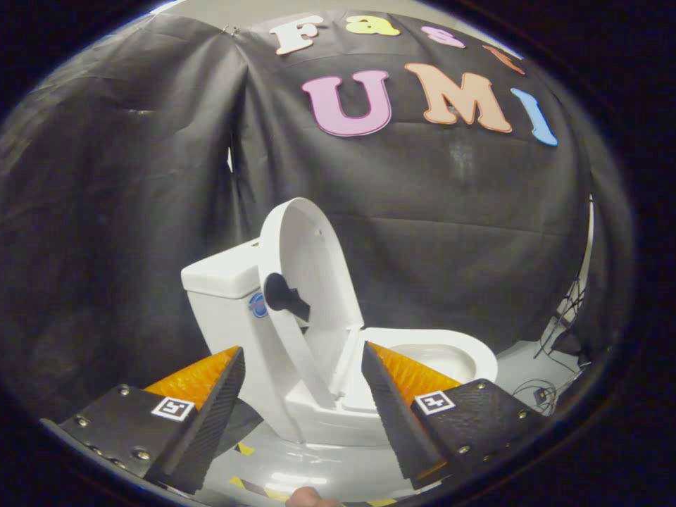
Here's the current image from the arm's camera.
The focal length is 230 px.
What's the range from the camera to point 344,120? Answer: ~688 millimetres.
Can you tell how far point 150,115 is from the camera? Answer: ~364 millimetres.
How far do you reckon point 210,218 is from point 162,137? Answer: ~332 millimetres.
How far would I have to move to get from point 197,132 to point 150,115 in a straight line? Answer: ~181 millimetres.
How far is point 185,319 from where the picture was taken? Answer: ~516 millimetres.
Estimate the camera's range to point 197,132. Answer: ~519 millimetres.
